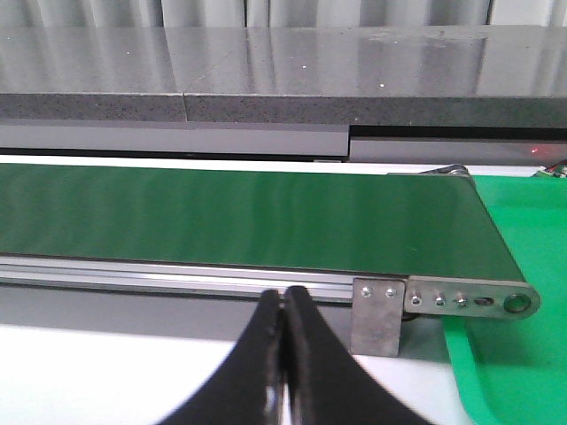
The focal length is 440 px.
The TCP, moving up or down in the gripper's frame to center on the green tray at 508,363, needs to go 5.5 inches down.
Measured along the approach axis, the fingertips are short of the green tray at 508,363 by 5.8 inches.
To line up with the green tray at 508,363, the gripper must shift right.
